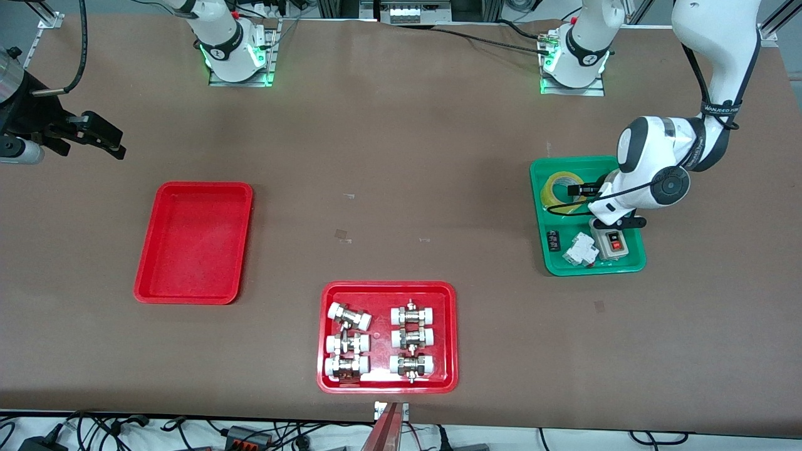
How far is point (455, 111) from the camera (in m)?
1.24
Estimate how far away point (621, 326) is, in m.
1.03
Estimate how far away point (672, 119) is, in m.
0.76
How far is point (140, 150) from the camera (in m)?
1.20
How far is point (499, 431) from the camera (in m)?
0.96
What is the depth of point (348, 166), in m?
1.18
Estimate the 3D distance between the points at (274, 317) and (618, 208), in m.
0.85
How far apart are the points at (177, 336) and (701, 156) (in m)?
1.22
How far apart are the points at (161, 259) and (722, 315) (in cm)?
145.8
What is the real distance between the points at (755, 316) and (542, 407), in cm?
60.4
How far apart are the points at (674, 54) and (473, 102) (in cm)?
68.0
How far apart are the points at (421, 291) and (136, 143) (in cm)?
94.5
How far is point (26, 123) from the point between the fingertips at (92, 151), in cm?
14.0
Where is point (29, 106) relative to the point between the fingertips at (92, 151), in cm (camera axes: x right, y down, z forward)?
3.3, -3.0, -14.9
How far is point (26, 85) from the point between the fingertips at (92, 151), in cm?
15.8
